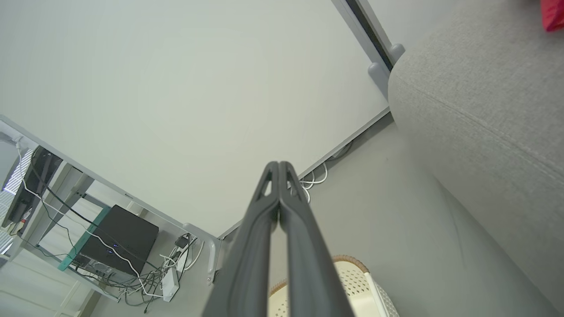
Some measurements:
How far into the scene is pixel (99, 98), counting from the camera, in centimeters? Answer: It's about 64.1 cm away.
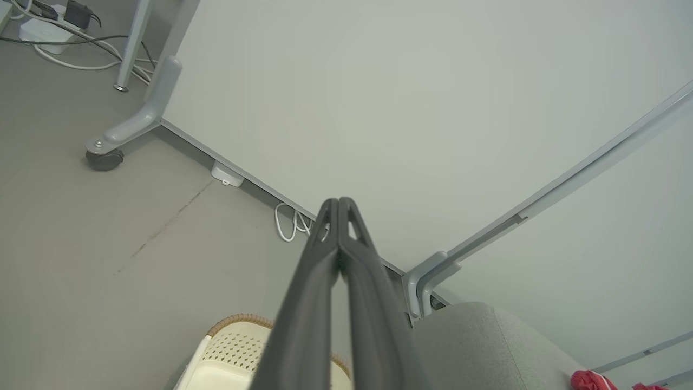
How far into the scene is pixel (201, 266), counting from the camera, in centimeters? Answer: It's about 58.5 cm away.
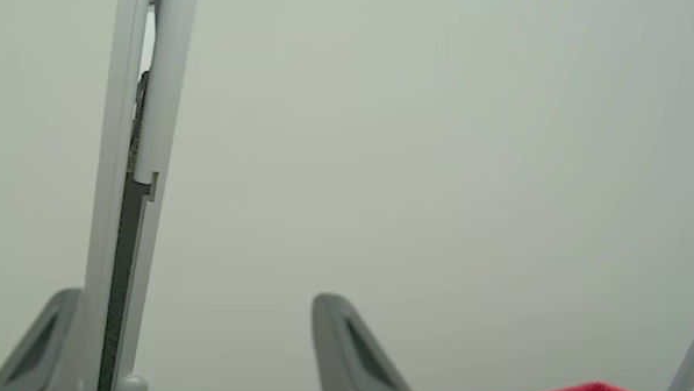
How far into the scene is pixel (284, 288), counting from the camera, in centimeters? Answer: It's about 73.4 cm away.
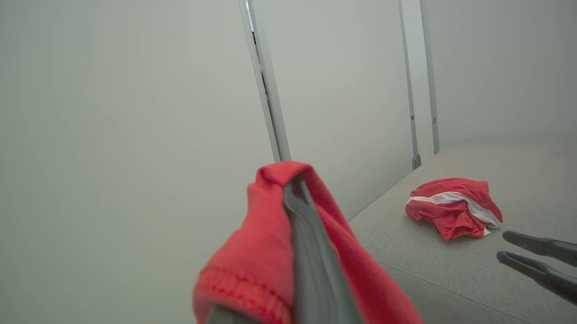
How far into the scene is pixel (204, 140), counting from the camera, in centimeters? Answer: It's about 61.3 cm away.
